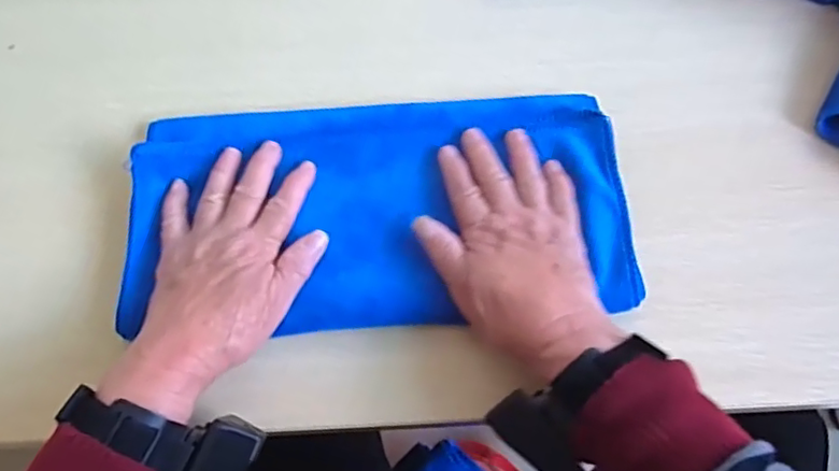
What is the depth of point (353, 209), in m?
0.415
